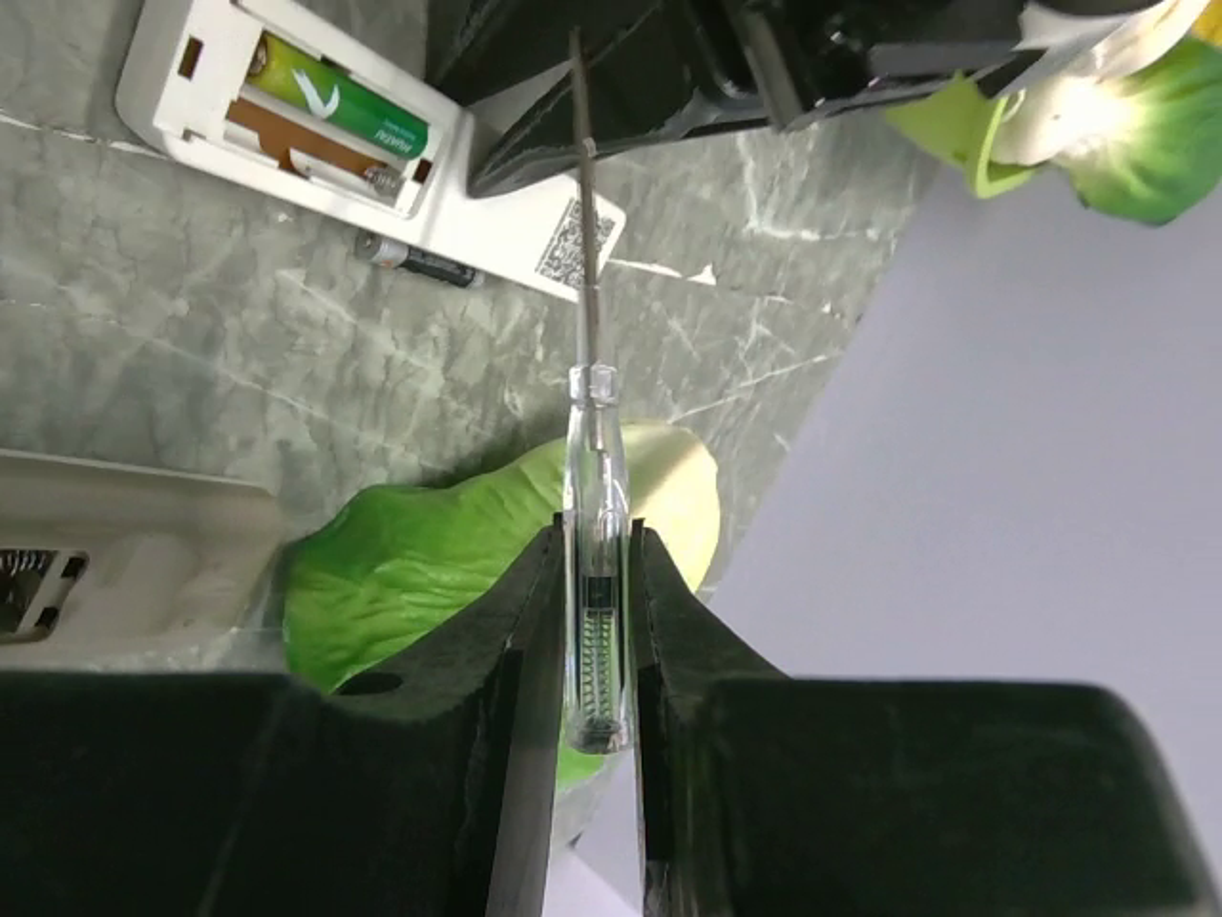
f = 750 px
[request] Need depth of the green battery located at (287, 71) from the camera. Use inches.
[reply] Maybe 5.7 in.
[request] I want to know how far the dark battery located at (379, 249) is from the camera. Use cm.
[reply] 19.5 cm, roughly.
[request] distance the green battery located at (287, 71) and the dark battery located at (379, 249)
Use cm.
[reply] That's roughly 5.5 cm.
